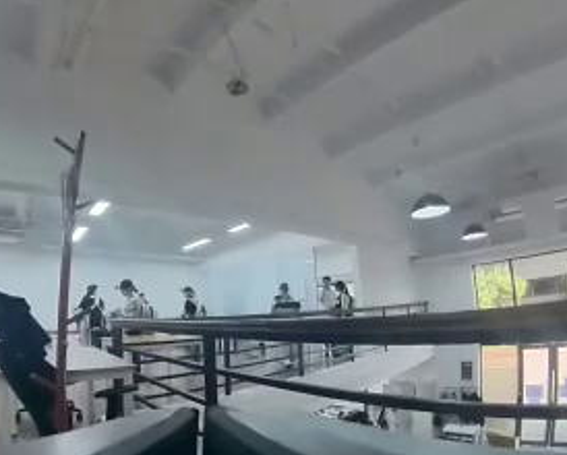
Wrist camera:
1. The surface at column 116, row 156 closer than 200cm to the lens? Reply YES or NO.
NO
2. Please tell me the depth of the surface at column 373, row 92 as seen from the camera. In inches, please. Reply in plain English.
From the lens, the surface at column 373, row 92 is about 166.9in away.
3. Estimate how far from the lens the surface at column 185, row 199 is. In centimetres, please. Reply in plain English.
Looking through the camera, the surface at column 185, row 199 is about 357.9cm away.
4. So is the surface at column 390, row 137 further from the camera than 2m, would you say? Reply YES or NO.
YES
